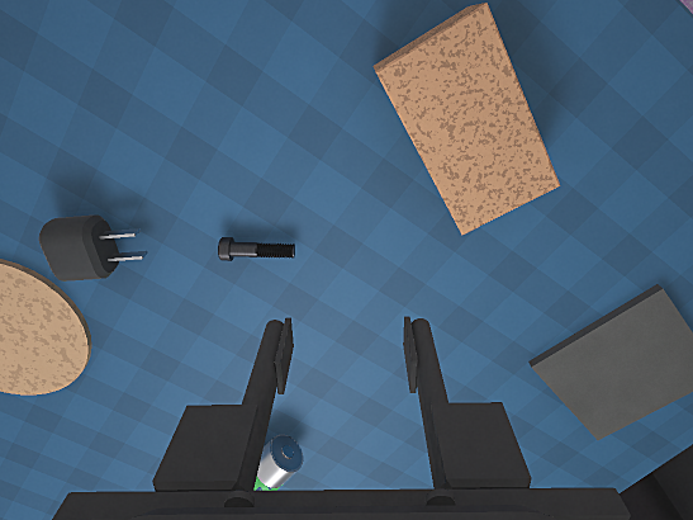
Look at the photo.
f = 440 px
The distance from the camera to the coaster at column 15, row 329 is 26.2 cm.
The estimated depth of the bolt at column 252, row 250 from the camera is 22.8 cm.
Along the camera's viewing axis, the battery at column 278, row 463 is 28.3 cm out.
